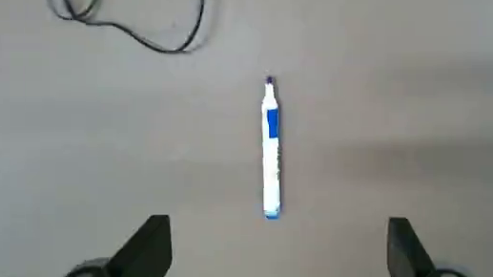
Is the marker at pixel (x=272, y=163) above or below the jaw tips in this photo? above
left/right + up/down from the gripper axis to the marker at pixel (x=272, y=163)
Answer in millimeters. left by 23, down by 34
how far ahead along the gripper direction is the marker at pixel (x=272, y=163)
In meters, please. 0.197
